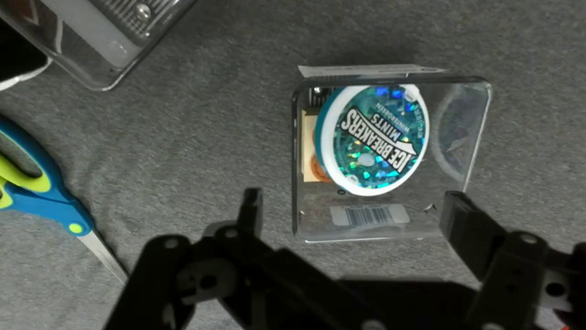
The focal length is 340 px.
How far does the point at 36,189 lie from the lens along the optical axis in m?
0.255

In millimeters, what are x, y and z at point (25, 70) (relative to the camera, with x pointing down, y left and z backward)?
(-62, 171, -216)

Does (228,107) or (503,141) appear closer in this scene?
(228,107)

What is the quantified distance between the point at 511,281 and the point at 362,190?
4.91 inches

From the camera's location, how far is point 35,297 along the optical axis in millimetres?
323

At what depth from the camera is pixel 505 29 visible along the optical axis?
0.227 metres

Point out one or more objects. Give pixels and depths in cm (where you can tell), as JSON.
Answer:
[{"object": "green CD holder", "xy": [375, 137], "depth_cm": 19.6}, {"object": "small clear bin", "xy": [316, 201]}]

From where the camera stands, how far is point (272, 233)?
302 mm

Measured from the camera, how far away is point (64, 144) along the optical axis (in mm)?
250

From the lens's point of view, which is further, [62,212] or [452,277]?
[452,277]

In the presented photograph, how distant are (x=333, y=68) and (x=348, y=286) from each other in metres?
0.161

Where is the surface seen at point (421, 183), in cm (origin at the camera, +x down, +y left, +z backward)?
(1.1, -8.6, -22.4)

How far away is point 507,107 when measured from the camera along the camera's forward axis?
0.839 feet

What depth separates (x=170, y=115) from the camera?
9.61 inches

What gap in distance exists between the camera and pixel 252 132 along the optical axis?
254mm

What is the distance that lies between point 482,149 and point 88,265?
35.9cm

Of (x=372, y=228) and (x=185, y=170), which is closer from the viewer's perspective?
(x=372, y=228)

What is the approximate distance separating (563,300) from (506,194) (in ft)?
0.682
